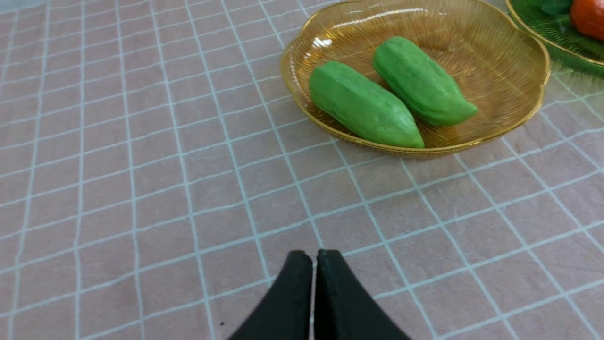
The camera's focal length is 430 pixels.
Taking depth into account, the amber plate at (x=515, y=51) and the spot at pixel (x=126, y=207) are 39.8 centimetres apart.
Looking at the spot at pixel (x=353, y=167) and the spot at pixel (x=67, y=81), the one further back is the spot at pixel (x=67, y=81).
Measured from the camera, the farther of the amber plate at (x=515, y=51) and the spot at pixel (x=584, y=316) is the amber plate at (x=515, y=51).
Relative to the camera, the spot at pixel (x=32, y=318) sits at a depth of 31.9 centimetres.
The depth of the spot at pixel (x=126, y=207) is 37.4 centimetres.
